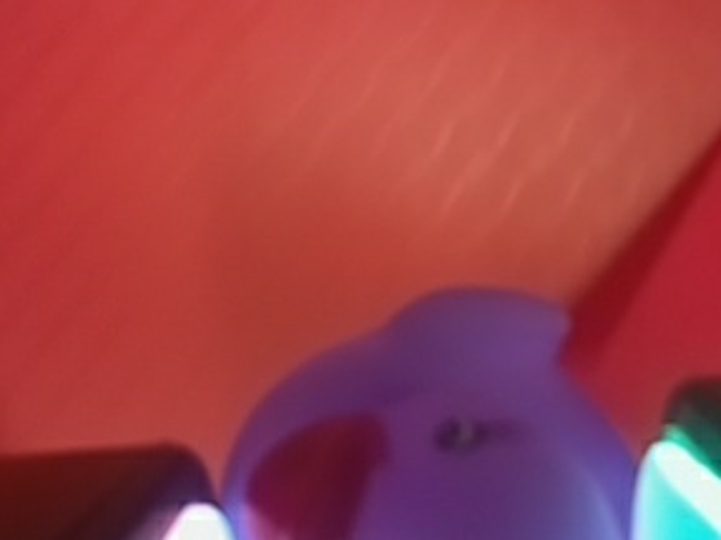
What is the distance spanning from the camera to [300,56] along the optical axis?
0.512ft

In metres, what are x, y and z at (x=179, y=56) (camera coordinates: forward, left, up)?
(0.157, 0.034, 0.040)

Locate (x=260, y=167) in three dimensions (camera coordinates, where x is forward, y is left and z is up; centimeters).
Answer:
(16.0, 1.9, 2.0)

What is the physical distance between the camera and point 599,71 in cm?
15.5

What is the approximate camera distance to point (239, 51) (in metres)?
0.16

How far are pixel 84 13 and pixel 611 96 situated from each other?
0.10m

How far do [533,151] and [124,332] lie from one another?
8.7 cm

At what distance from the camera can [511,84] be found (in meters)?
0.15

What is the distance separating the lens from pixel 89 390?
0.550 ft

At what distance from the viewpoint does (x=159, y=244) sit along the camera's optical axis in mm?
163

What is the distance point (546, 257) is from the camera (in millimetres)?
160

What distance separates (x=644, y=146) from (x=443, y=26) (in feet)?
0.15

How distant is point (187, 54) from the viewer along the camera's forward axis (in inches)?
6.17

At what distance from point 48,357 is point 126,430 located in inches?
0.82

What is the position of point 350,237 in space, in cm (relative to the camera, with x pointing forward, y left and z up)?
(16.1, 0.2, 0.6)

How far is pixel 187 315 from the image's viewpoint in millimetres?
165
